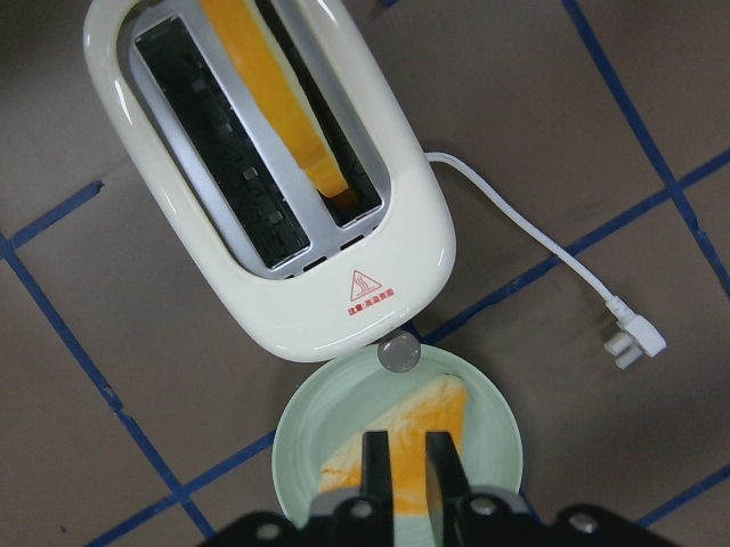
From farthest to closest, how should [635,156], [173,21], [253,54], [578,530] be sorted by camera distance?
1. [635,156]
2. [173,21]
3. [253,54]
4. [578,530]

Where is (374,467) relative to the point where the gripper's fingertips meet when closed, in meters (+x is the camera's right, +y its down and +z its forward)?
(-0.010, -0.010, -0.026)

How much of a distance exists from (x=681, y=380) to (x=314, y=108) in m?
0.376

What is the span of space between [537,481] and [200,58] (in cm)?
40.8

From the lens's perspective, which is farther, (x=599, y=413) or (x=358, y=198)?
(x=599, y=413)

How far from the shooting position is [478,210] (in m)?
0.421

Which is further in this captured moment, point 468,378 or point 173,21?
point 468,378

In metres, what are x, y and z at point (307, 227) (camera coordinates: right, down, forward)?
(-0.033, -0.022, 0.269)

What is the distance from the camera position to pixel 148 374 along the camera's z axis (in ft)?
1.418

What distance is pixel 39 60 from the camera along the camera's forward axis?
406 millimetres

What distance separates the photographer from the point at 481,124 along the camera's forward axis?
414 mm

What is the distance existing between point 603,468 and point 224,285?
14.26 inches

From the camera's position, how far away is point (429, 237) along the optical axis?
0.268m

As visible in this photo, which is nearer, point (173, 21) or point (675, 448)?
point (173, 21)

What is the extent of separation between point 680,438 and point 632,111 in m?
0.275

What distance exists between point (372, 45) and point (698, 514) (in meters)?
0.479

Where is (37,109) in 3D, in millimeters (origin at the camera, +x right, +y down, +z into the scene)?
(-262, -125, 410)

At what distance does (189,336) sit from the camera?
42.9 centimetres

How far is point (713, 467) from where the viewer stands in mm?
447

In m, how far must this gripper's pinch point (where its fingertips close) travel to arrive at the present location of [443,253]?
0.133

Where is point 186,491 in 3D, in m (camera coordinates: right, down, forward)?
(-0.156, 0.187, 0.443)

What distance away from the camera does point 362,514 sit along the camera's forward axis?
0.361ft

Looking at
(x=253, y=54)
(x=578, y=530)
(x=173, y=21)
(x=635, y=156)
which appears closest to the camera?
(x=578, y=530)

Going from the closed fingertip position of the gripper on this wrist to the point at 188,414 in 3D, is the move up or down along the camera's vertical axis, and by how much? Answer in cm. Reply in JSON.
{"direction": "down", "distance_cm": 5.9}

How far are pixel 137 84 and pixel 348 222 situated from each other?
12.4 centimetres

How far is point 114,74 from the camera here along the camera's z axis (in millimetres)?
251

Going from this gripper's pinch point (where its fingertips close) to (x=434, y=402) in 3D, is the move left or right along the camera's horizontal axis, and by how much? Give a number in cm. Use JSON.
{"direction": "right", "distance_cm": 3.7}
